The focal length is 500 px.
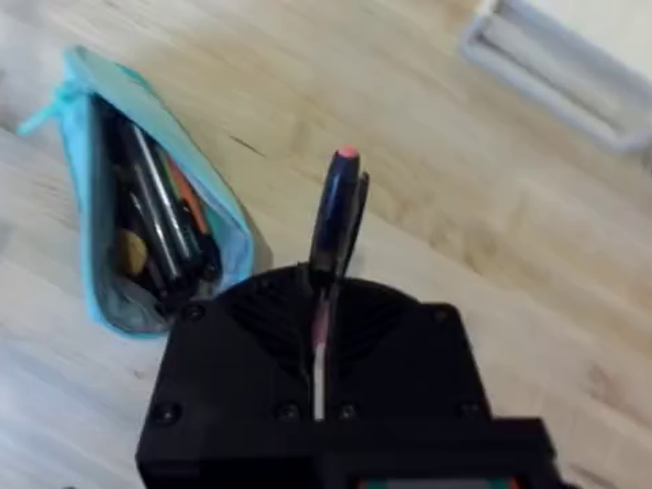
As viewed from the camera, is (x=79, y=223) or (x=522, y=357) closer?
(x=79, y=223)

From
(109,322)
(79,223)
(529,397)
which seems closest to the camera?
(109,322)

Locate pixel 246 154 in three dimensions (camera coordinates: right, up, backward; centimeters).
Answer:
(-7.0, 8.0, -43.6)

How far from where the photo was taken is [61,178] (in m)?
0.413

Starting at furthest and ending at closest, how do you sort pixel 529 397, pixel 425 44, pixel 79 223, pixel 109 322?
pixel 425 44
pixel 529 397
pixel 79 223
pixel 109 322

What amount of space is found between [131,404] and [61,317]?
0.090 meters

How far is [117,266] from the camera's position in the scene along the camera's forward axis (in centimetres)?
37.1

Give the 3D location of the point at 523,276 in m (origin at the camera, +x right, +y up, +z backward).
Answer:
(0.177, -0.029, -0.451)

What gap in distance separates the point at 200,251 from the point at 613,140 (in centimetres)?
38.9

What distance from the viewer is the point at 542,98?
0.469 meters

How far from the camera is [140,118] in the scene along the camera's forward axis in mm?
328

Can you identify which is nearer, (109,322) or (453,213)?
(109,322)

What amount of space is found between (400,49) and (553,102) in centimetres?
15.2

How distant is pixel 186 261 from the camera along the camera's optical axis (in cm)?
38.5

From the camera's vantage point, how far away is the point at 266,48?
0.451m

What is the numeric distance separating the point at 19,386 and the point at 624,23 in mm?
586

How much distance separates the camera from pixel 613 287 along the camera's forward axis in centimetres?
46.0

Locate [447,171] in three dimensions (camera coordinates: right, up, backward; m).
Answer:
(0.111, 0.067, -0.456)

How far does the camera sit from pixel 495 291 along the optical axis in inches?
17.58

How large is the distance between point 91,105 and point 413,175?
26.8 centimetres

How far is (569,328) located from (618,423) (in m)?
0.091

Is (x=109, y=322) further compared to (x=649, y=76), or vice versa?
(x=649, y=76)

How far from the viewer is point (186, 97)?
1.431 feet
